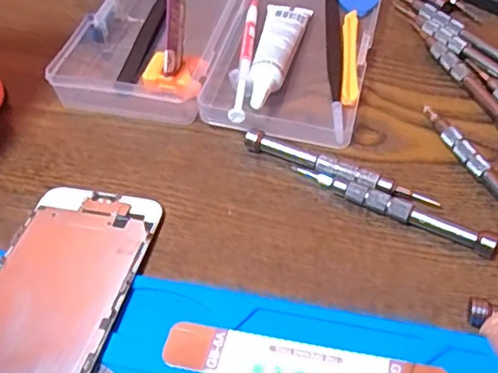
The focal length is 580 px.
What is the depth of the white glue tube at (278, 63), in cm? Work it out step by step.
Opposite edges: (285, 5), (257, 109)
Real size ≈ 6.4 cm
Apparent size = sqrt((285 - 257)^2 + (109 - 5)^2) = 108 px
Distance from the camera = focal length * real size / apparent size = 580 * 6.4 / 108 = 34.4 cm
